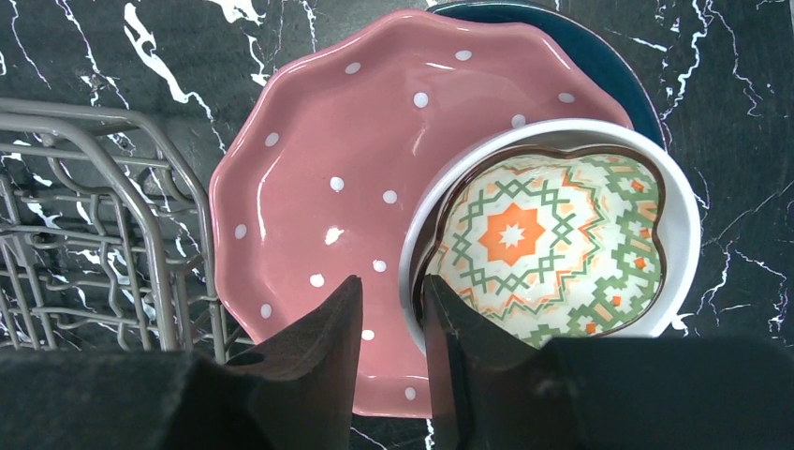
gripper axis vs the pink speckled plate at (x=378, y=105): inside 4.1 cm?
(A) No
(B) Yes
B
how much to nudge the hand left or right for the dark blue dish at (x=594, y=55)
(A) left by 9.3 cm
(B) right by 9.3 cm
B
left/right distance from the fingertips to the white bowl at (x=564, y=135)
(A) left by 6.6 cm
(B) right by 6.6 cm
B
Along the gripper's forward direction, how far do the fingertips have left to the dark blue dish?
(A) 4.2 cm
(B) 16.4 cm
(C) 8.3 cm
C
